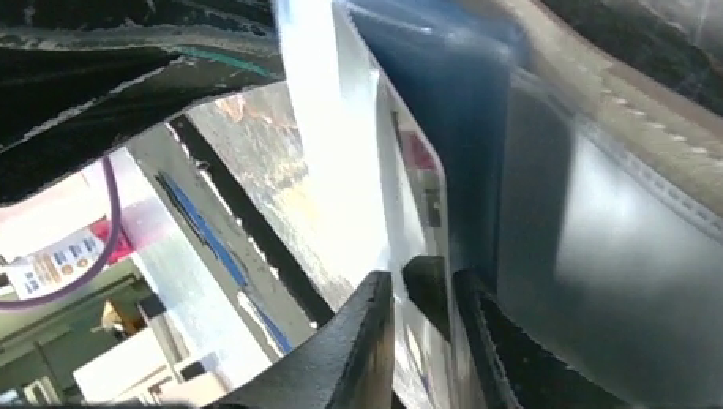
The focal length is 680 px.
(1) Distance of the spot at (194, 343) from the lens? Measure in cm. Round it.
Solution: 75 centimetres
(2) Distance of the spot at (491, 234) from the lens? Measure in cm. Round it.
Solution: 13 centimetres
(3) Distance of the spot at (218, 390) from the lens? Measure in cm. Round it.
Solution: 71 centimetres
(4) Distance of the spot at (526, 3) from the lens? Measure in cm. Round it.
Solution: 10 centimetres
(5) Distance of the spot at (221, 38) from the lens? Measure in cm. Round it.
Solution: 14 centimetres
(6) Distance of the spot at (712, 379) from the lens? Measure in cm. Round it.
Solution: 9 centimetres
(7) Measure the straight-line distance from the spot at (218, 390) to the spot at (526, 3). Measure in cm. Round it.
Solution: 67 centimetres
